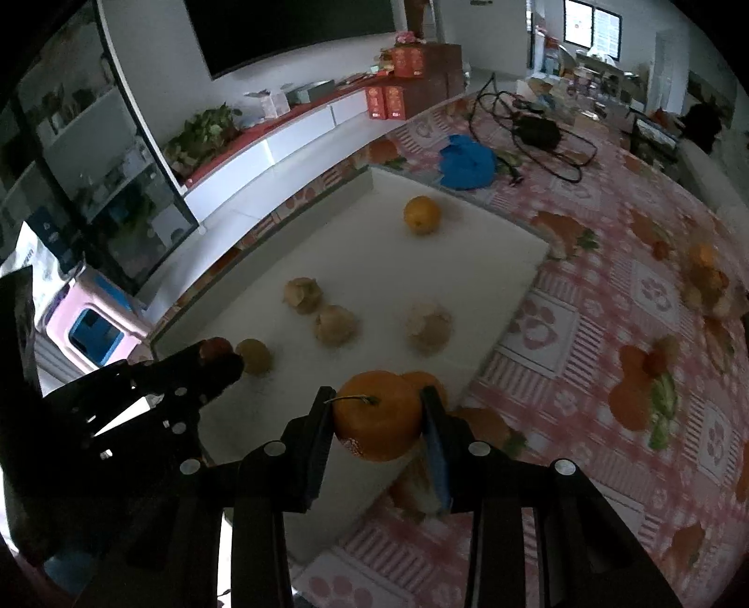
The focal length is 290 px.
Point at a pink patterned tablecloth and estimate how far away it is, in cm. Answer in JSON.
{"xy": [609, 290], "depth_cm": 20.1}
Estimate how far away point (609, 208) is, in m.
0.259
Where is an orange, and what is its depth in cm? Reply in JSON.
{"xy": [377, 421], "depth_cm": 9.5}
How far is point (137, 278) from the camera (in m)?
1.033
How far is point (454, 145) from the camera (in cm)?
32.6
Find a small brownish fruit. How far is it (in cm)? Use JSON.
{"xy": [254, 356], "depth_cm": 18.5}
